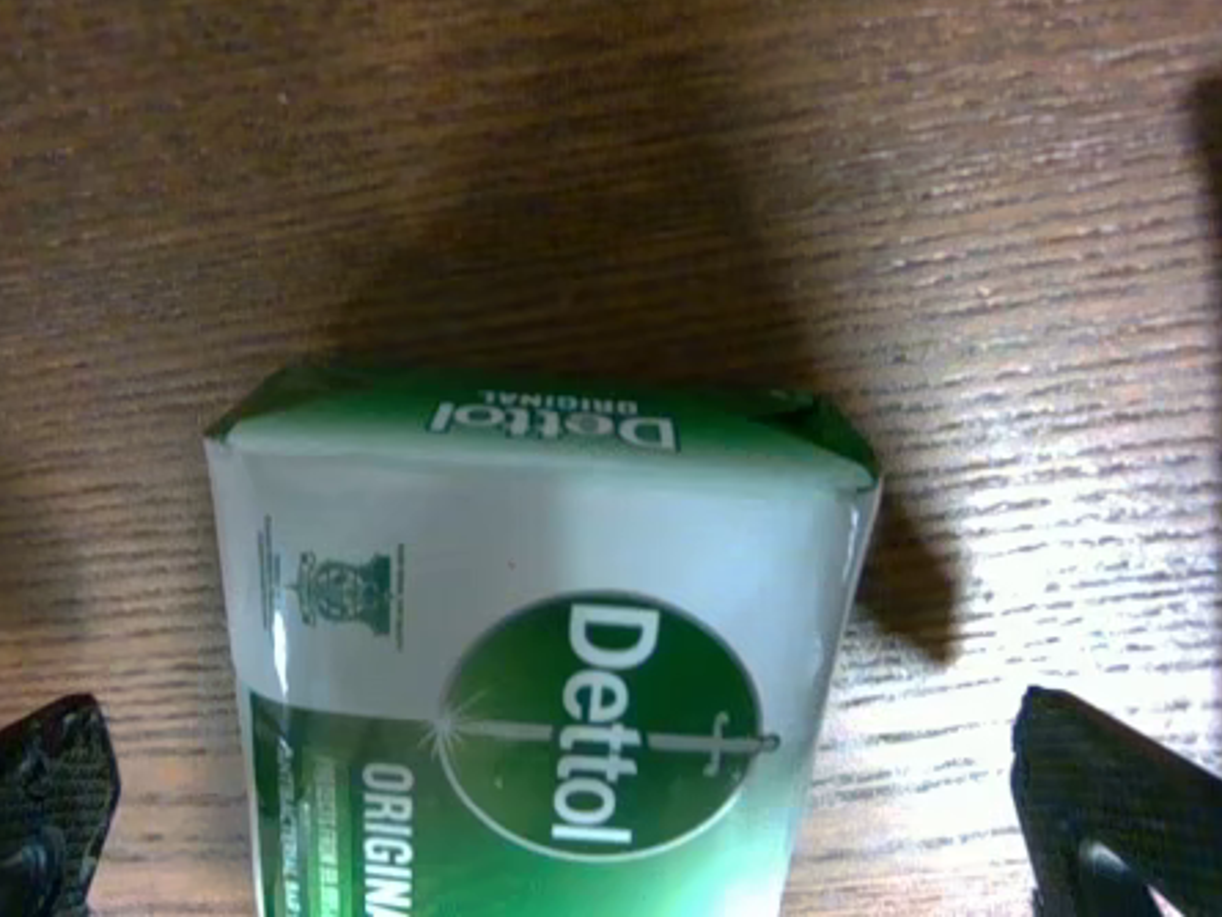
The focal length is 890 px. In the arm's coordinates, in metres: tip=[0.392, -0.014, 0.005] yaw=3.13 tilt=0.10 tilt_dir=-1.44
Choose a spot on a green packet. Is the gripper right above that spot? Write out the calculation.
Green packet: at (539, 561)
Spot straight below the gripper: (539, 747)
Gap right in the image ≈ 0.000 m
Gap up in the image ≈ 0.029 m
Image right, in the arm's axes = (cos(yaw), sin(yaw)) = (cos(3.13), sin(3.13)) = (-1.000, 0.012)
Image up, in the arm's axes = (-sin(yaw), cos(yaw)) = (-0.012, -1.000)
Move = gap right × image right + gap up × image up = 0.000 × (-1.000, 0.012) + 0.029 × (-0.012, -1.000) = (0.000, -0.029) m
New position = tip + move = (0.392, -0.014) + (0.000, -0.029) = (0.392, -0.043) m
Length of the move = √(0.000² + (-0.029)²) = 0.029 m
Lined up (within 0.02 m)? 0.029 ≥ 0.02, so no
